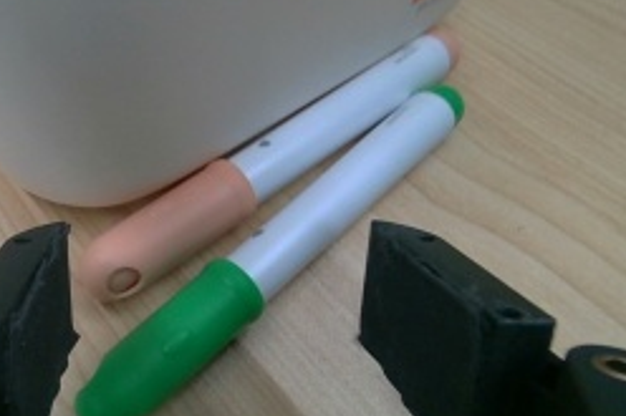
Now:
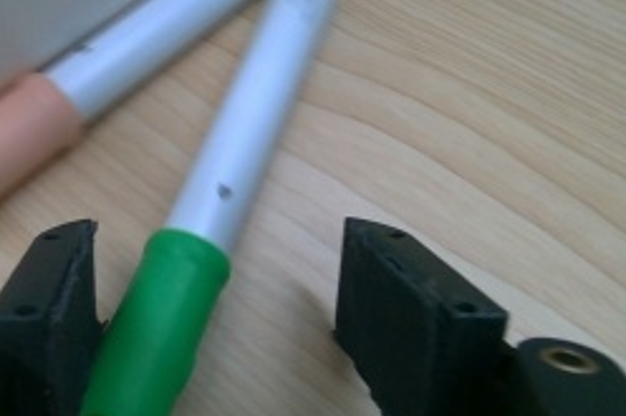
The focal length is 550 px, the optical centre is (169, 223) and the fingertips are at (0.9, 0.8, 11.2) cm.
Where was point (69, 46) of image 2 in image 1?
[253, 138]
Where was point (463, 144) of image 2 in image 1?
[587, 266]
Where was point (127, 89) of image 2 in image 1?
[292, 179]
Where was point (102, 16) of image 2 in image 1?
[282, 113]
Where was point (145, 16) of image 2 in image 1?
[314, 117]
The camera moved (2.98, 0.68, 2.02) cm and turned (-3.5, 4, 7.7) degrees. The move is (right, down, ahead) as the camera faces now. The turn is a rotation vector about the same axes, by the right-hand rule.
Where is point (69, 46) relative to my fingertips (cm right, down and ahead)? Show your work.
Same point in image 1: (253, 138)
Lens distortion: small
Without the rotation = (253, 138) rotated by (3.5, -4, -7.7) degrees = (201, 96)
Shift in x = 201 - 69 = 132 px
Pixels from centre = 201 - 169 = 32 px
Depth = (focal length * move right - pixels from centre * move ahead) / shift = (550 * 2.98 - 32 * 2.02) / 132 = (1639 - 64.64) / 132 = 1574.36 / 132 = 11.9 cm
Right of the camera = (x - centre x) * depth / focal length = (69 - 169) * 11.9 / 550 = -2.2 cm
Down from the camera = (y - centre y) * depth / focal length = (46 - 223) * 11.9 / 550 = -3.8 cm
Offset = (right, down, depth) - fingertips = (-2.2, -3.8, 11.9) - (0.9, 0.8, 11.2) = (-3.1, -4.6, 0.7) cm
Between the fingers? no
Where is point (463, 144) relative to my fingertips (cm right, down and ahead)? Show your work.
Same point in image 1: (587, 266)
Lens distortion: small
Without the rotation = (587, 266) rotated by (3.5, -4, -7.7) degrees = (529, 180)
Shift in x = 529 - 463 = 66 px
Pixels from centre = 529 - 169 = 360 px
Depth = (focal length * move right - pixels from centre * move ahead) / shift = (550 * 2.98 - 360 * 2.02) / 66 = (1639 - 727.2) / 66 = 911.8 / 66 = 13.8 cm
Right of the camera = (x - centre x) * depth / focal length = (463 - 169) * 13.8 / 550 = 7.4 cm
Down from the camera = (y - centre y) * depth / focal length = (144 - 223) * 13.8 / 550 = -2.0 cm
Offset = (right, down, depth) - fingertips = (7.4, -2.0, 13.8) - (0.9, 0.8, 11.2) = (6.5, -2.8, 2.6) cm
Between the fingers? no
